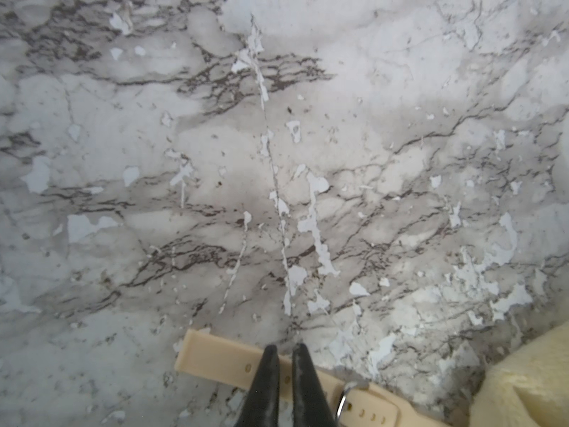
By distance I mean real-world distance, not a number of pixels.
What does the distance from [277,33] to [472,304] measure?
14.2cm

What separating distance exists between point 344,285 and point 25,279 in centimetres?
11.4

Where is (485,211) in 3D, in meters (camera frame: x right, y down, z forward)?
(0.096, -0.001, 0.116)

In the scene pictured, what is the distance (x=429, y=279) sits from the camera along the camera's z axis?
0.108m

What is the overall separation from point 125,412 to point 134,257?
5.0cm

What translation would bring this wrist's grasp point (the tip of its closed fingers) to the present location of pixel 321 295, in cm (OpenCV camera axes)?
(1.6, -2.1, 0.3)

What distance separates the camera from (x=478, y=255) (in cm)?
11.4

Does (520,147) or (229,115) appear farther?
(520,147)

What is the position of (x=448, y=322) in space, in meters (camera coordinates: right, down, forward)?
(0.074, 0.046, 0.109)

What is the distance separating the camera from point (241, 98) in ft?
0.315

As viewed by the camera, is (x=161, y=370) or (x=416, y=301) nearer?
(x=161, y=370)

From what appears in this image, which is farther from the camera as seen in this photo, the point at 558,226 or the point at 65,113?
the point at 558,226

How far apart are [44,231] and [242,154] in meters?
0.072

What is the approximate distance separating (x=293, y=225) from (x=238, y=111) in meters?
0.047

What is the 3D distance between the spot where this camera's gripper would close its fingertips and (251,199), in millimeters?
58

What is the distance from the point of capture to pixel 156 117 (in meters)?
0.089

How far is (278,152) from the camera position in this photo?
9.8 cm

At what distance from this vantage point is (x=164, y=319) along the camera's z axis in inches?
3.38

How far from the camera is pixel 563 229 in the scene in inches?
4.89

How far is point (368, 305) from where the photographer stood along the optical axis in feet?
0.332

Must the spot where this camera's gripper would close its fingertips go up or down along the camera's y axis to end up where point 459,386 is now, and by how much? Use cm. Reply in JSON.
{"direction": "down", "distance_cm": 2.1}

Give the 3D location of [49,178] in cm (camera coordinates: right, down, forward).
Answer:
(-8.1, -1.1, 8.2)

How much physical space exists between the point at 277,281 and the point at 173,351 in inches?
1.73

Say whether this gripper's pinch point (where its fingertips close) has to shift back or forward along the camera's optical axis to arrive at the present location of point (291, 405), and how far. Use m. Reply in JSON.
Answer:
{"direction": "back", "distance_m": 0.031}

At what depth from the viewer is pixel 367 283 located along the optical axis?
102 millimetres
